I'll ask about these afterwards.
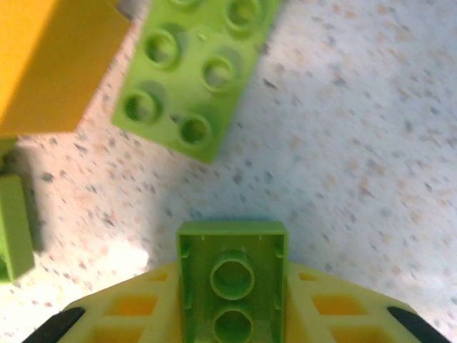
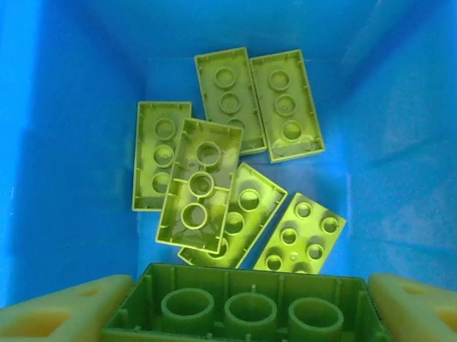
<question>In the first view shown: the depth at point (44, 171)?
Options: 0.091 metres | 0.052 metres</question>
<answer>0.091 metres</answer>
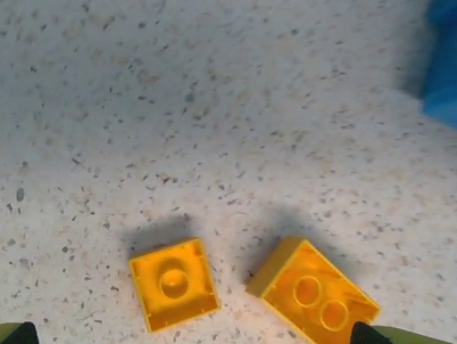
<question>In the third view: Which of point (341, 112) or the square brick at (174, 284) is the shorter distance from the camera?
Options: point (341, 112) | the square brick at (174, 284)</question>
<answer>the square brick at (174, 284)</answer>
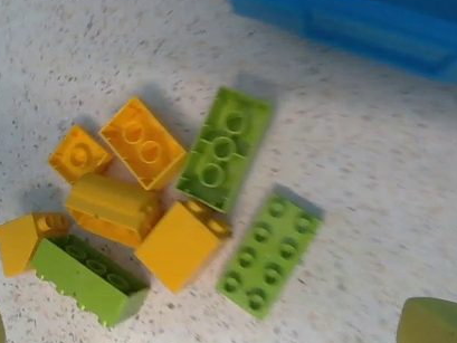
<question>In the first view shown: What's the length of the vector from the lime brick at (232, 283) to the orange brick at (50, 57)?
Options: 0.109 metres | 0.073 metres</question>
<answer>0.073 metres</answer>
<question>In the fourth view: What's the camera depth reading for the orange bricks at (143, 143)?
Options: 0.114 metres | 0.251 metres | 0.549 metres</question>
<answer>0.251 metres</answer>
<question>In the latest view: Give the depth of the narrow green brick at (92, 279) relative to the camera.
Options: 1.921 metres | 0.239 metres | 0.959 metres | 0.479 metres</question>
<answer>0.239 metres</answer>
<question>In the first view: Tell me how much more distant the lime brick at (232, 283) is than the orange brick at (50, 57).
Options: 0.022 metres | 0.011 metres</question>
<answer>0.022 metres</answer>
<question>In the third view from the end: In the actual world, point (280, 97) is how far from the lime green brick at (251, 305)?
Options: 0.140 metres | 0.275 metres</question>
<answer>0.140 metres</answer>
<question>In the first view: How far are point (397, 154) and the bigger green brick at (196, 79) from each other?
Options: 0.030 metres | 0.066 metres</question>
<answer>0.066 metres</answer>
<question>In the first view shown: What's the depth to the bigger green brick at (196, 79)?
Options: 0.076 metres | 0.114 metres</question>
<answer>0.076 metres</answer>
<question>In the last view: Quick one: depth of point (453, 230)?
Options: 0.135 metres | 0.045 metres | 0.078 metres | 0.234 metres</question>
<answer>0.234 metres</answer>
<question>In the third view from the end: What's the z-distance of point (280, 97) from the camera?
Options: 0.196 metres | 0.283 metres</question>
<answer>0.196 metres</answer>
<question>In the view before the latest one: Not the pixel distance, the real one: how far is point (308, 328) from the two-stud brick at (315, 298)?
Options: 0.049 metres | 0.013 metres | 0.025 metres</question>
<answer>0.013 metres</answer>
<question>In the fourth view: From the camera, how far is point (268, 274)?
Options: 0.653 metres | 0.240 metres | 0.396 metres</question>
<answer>0.240 metres</answer>
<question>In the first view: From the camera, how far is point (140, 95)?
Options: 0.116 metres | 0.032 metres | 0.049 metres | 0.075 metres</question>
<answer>0.075 metres</answer>
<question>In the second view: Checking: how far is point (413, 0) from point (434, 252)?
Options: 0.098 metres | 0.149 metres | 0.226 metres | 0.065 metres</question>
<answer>0.098 metres</answer>
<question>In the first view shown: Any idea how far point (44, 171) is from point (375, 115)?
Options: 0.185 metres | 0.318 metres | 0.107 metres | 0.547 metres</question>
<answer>0.107 metres</answer>
